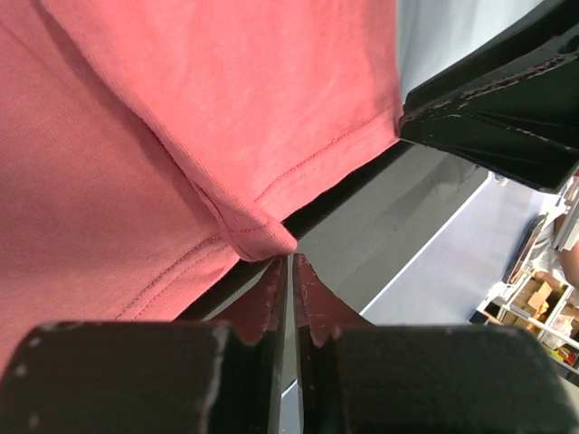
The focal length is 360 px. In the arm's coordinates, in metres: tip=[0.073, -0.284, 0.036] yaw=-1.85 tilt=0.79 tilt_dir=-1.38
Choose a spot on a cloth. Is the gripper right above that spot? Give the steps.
Cloth: pixel (169, 127)
Going straight down, the gripper lands at: (253, 230)
Offset right in the image ≈ -0.033 m
Offset up in the image ≈ 0.058 m
Image right, in the arm's axes = (cos(yaw), sin(yaw)) = (cos(-1.85), sin(-1.85)) = (-0.276, -0.961)
Image up, in the arm's axes = (-sin(yaw), cos(yaw)) = (0.961, -0.276)
Move = offset right × image right + offset up × image up = -0.033 × (-0.276, -0.961) + 0.058 × (0.961, -0.276) = (0.065, 0.016) m
Target = tip + move = (0.073, -0.284) + (0.065, 0.016) = (0.138, -0.268) m
Distance to move = √(0.065² + 0.016²) = 0.067 m
Lined up (within 0.02 m)? 0.067 ≥ 0.02, so no
